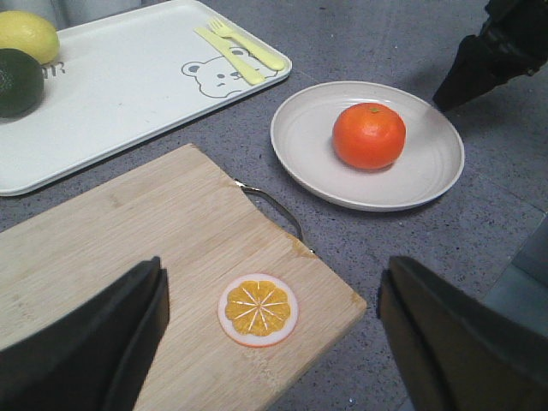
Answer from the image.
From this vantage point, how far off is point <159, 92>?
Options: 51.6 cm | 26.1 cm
51.6 cm
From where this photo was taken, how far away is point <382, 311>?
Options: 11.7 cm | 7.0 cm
11.7 cm
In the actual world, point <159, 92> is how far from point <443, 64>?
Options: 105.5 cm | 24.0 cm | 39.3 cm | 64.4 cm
39.3 cm
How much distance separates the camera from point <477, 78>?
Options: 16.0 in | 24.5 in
16.0 in
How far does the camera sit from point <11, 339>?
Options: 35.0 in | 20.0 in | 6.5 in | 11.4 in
11.4 in
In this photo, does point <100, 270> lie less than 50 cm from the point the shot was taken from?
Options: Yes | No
Yes
